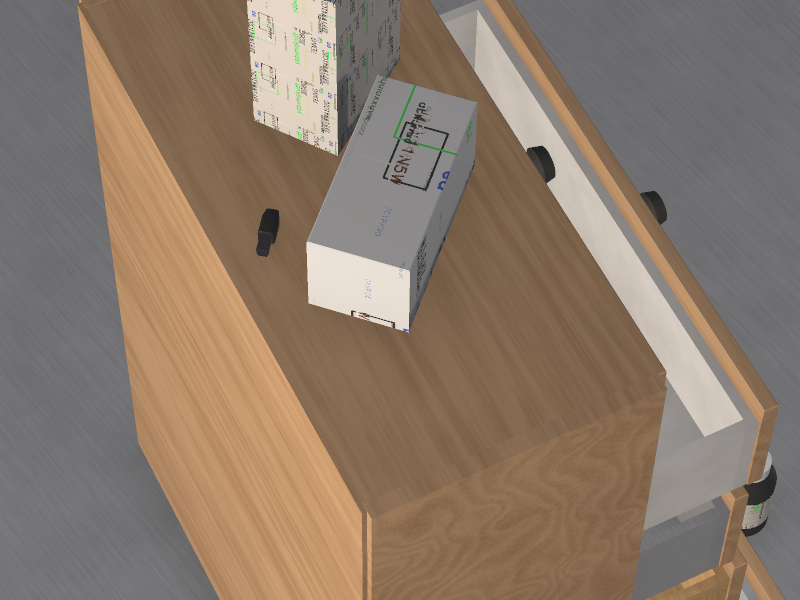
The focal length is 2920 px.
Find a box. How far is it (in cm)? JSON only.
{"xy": [391, 203], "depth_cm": 182.2}
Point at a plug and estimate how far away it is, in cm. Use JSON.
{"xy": [267, 231], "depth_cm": 188.1}
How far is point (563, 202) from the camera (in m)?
2.178
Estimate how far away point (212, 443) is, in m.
2.176
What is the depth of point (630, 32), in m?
2.753
